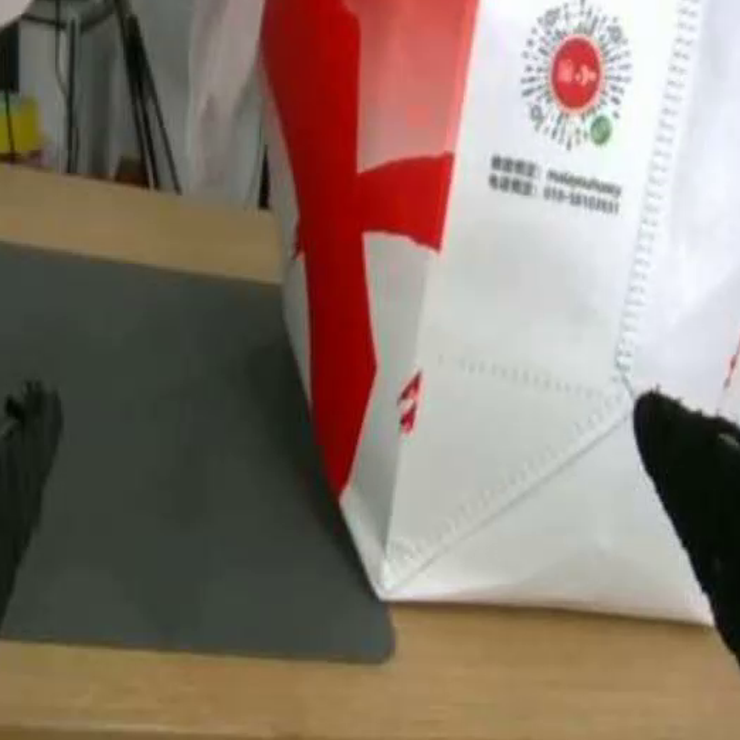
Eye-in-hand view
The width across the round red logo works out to 21 mm.
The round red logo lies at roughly 263 mm from the camera.
